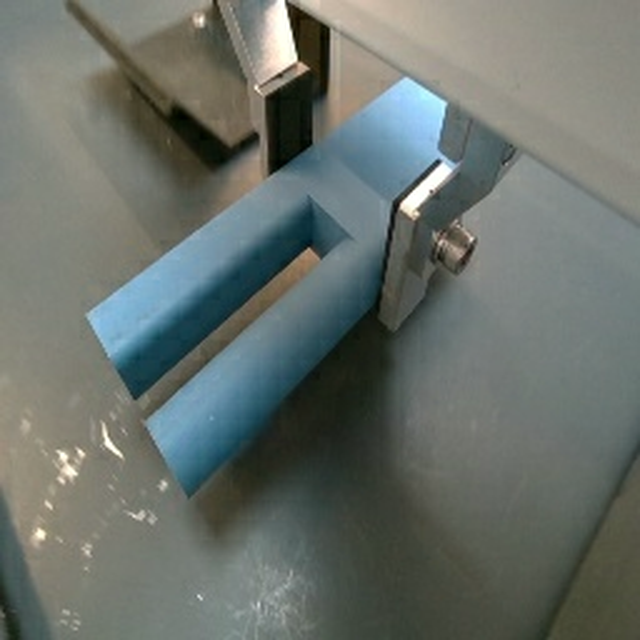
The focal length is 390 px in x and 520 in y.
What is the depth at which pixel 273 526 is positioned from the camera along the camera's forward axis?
0.429 feet

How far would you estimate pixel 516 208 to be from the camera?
0.201 metres

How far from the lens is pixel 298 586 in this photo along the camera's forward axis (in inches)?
4.82

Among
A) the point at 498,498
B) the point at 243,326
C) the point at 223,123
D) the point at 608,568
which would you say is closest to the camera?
the point at 608,568

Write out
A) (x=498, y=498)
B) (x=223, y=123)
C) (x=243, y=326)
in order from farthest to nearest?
(x=223, y=123) > (x=243, y=326) > (x=498, y=498)

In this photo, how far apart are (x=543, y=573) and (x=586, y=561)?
0.49 inches

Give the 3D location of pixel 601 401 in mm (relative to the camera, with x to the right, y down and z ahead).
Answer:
(112, 23, 151)

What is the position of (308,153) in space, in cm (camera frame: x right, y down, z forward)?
(-0.1, -4.7, 14.5)

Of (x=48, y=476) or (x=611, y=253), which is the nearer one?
(x=48, y=476)

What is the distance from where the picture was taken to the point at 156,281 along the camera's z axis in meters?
0.116

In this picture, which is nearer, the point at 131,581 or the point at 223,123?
the point at 131,581

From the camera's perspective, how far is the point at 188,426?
4.00 inches

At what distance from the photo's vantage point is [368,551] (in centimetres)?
12.7

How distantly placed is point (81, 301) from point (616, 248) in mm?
252

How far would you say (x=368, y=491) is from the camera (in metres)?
0.136

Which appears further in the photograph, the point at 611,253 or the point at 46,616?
the point at 611,253

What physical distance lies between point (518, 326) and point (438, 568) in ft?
0.284

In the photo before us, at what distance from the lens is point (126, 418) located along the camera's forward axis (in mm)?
149

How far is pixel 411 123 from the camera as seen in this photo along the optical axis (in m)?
0.156

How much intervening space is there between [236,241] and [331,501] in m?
0.073

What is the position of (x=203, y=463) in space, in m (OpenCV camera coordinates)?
(-0.029, 0.028, 0.102)

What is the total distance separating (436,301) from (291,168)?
0.078 meters

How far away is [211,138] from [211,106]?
0.051ft
